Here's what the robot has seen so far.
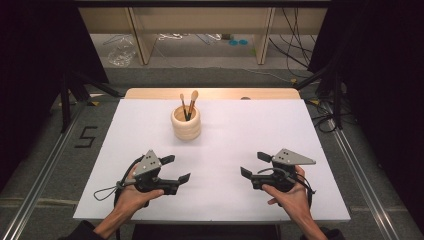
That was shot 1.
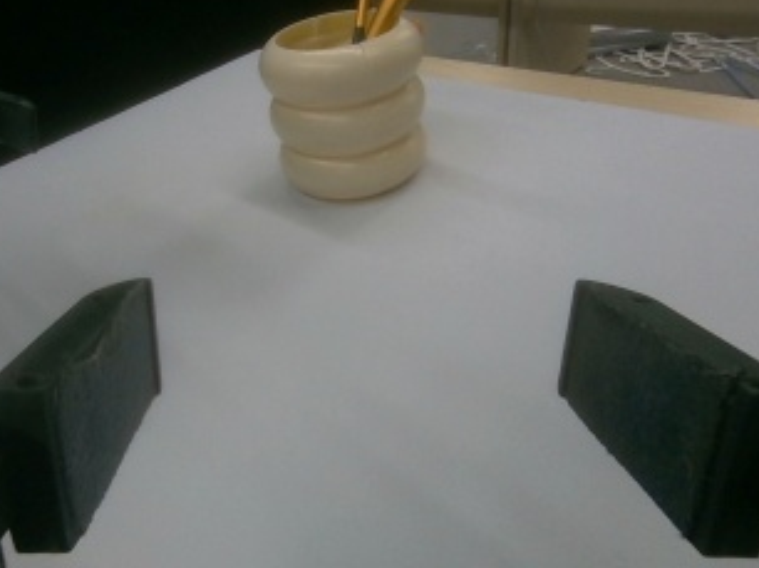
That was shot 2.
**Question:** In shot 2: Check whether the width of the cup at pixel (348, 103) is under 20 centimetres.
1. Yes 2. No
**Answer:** 1. Yes

